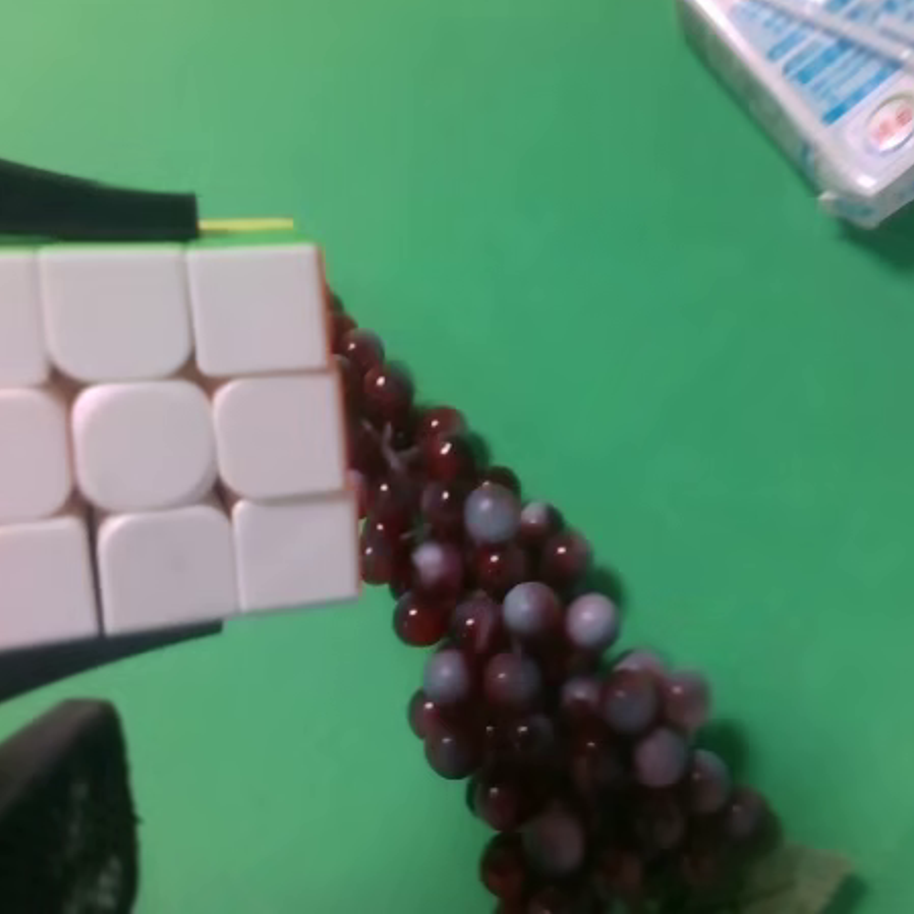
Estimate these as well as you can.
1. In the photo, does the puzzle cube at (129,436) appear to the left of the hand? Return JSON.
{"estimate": true}
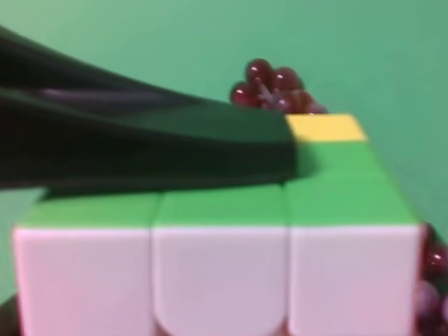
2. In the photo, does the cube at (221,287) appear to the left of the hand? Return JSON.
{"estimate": true}
